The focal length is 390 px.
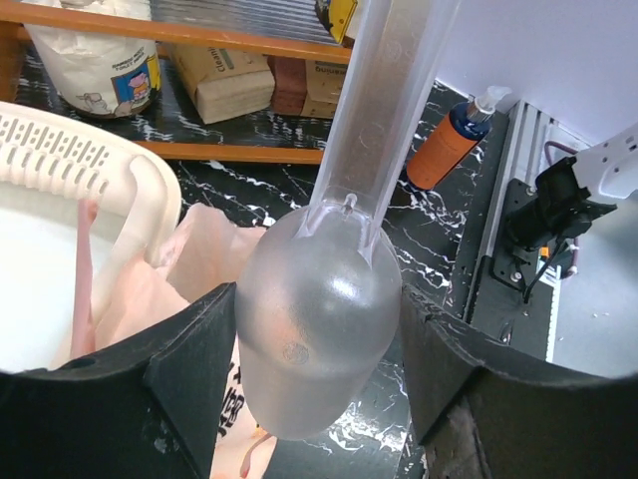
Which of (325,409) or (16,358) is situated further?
(16,358)

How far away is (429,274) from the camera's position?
1.753 feet

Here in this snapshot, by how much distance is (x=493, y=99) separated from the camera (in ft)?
1.471

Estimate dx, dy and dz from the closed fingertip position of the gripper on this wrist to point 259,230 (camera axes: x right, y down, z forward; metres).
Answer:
(-0.038, -0.028, 0.106)

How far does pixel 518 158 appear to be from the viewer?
2.256ft

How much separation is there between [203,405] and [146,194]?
0.296 meters

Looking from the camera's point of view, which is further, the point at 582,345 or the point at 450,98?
the point at 450,98

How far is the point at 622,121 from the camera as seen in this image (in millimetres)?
727

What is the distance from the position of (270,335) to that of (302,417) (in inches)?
1.63

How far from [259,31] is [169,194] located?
200mm

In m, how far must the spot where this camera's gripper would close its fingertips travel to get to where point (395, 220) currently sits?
0.425

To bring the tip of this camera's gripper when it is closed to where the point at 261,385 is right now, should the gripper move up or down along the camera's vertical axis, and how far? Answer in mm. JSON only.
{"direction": "down", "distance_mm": 30}

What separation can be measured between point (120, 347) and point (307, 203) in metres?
0.452

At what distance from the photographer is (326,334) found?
0.116 metres

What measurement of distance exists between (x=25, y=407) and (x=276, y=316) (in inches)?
2.89

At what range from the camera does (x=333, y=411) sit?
0.464 feet

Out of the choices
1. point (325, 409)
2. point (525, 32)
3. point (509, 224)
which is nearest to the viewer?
point (325, 409)

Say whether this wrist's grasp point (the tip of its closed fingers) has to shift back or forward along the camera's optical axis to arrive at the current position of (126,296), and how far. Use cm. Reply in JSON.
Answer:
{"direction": "forward", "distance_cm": 2.7}

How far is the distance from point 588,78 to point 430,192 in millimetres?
390

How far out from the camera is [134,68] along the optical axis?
42.5 centimetres

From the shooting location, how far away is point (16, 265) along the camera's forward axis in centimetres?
39.5

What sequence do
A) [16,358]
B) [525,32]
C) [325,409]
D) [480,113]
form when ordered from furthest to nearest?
[525,32] → [480,113] → [16,358] → [325,409]

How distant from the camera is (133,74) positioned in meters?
0.430

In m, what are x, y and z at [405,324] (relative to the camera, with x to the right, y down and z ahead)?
(0.029, 0.028, 0.133)

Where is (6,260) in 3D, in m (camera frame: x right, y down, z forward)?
(-0.322, 0.018, 0.394)

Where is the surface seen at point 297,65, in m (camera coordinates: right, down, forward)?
(-0.031, -0.240, 0.524)
